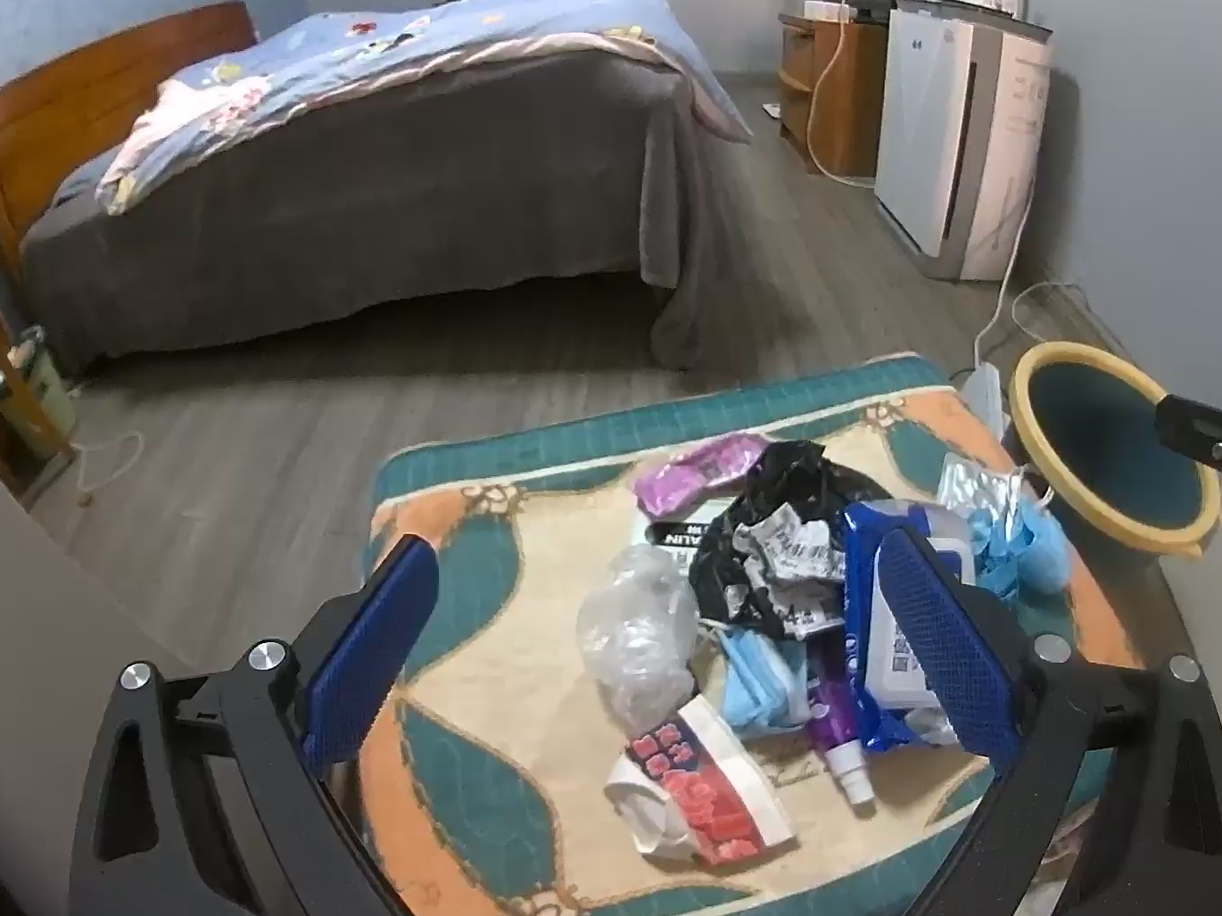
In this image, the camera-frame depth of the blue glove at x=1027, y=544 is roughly 28.9 centimetres.
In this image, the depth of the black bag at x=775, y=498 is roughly 32.9 centimetres.
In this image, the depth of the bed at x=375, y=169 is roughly 72.5 centimetres.
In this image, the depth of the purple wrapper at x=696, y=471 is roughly 37.7 centimetres.
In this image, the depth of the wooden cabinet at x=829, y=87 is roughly 138.2 centimetres.
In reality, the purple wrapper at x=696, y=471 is 3.9 centimetres wide.
